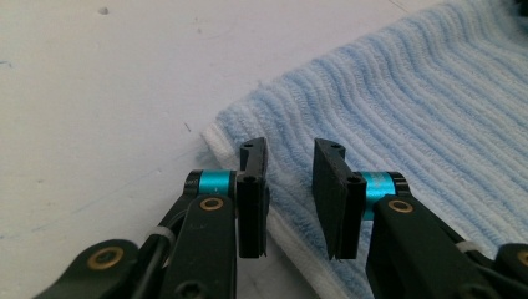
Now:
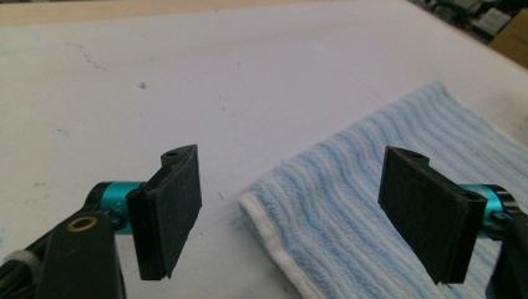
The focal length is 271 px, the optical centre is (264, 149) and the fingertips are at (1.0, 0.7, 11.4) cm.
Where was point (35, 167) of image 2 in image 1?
out of view
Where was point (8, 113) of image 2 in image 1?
out of view
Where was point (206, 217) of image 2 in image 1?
[168, 151]
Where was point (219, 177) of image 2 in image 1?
[188, 107]
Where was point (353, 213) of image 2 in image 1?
[352, 144]
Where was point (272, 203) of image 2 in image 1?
[240, 136]
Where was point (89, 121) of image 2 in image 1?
[38, 51]
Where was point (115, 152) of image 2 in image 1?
[67, 83]
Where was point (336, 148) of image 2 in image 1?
[334, 63]
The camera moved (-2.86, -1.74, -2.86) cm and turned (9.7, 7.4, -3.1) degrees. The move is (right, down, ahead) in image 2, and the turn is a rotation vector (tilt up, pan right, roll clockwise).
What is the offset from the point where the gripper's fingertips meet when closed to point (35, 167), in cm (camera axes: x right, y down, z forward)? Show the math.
Same point in image 1: out of view, so can't triangulate
Depth: about 13.5 cm
Right of the camera = (x - centre x) * depth / focal length = (35 - 264) * 13.5 / 271 = -11.4 cm
Down from the camera = (y - centre y) * depth / focal length = (167 - 149) * 13.5 / 271 = 0.9 cm
Offset = (right, down, depth) - fingertips = (-11.4, 0.9, 13.5) - (1.0, 0.7, 11.4) = (-12.4, 0.2, 2.1) cm
Between the fingers? no
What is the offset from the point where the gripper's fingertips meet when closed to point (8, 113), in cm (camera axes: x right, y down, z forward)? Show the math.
Same point in image 1: out of view, so can't triangulate
Depth: about 15.0 cm
Right of the camera = (x - centre x) * depth / focal length = (8 - 264) * 15.0 / 271 = -14.2 cm
Down from the camera = (y - centre y) * depth / focal length = (113 - 149) * 15.0 / 271 = -2.0 cm
Offset = (right, down, depth) - fingertips = (-14.2, -2.0, 15.0) - (1.0, 0.7, 11.4) = (-15.2, -2.7, 3.6) cm
Between the fingers? no
